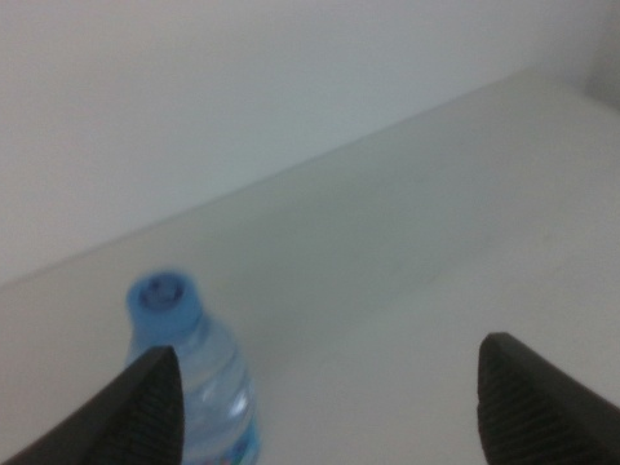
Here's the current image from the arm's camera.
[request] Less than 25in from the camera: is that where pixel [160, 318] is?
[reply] yep
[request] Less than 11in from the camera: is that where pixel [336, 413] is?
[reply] nope
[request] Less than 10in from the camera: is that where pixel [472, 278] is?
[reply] nope
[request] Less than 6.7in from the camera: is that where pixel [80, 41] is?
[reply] nope
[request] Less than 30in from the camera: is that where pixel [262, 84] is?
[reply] yep
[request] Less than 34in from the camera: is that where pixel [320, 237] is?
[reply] yep
